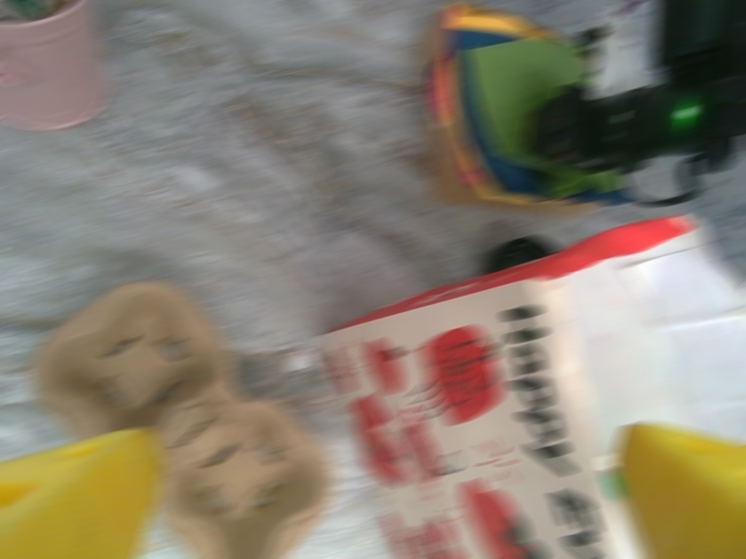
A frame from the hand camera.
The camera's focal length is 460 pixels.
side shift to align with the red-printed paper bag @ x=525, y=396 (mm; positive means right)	58
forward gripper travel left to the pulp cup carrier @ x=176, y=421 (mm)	157
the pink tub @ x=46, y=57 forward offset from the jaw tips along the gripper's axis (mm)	238
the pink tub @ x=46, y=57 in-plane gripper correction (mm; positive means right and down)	-208, -75
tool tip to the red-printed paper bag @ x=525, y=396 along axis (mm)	81
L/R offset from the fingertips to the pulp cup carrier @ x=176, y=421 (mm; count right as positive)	-135
